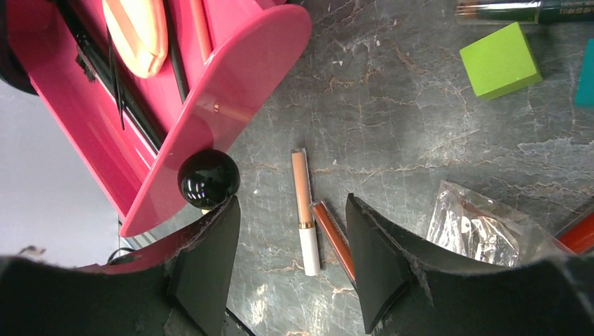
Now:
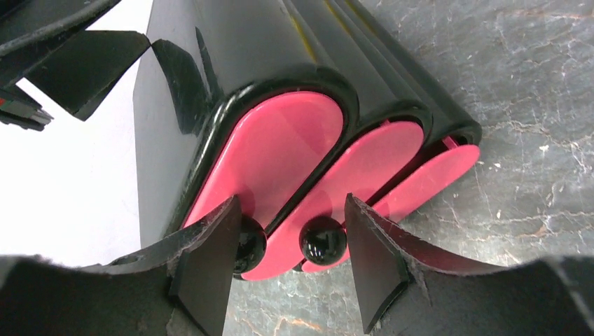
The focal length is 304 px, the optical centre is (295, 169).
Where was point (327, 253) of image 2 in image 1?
moved
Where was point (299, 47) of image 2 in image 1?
out of view
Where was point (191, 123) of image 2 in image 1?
out of view
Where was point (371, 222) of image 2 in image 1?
on the gripper
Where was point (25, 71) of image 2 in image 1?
moved
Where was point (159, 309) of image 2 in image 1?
on the gripper
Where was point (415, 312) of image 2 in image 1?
on the gripper
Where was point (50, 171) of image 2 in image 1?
out of view
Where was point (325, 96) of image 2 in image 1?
out of view
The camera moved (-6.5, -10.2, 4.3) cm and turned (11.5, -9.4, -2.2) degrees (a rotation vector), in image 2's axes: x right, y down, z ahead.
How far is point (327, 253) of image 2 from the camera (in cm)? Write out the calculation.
Match in image 1: it moved, so can't triangulate
Estimated depth ≈ 17.6 cm
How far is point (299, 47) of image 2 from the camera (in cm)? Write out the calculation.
Match in image 1: out of view, so can't triangulate
Estimated depth ≈ 12.3 cm
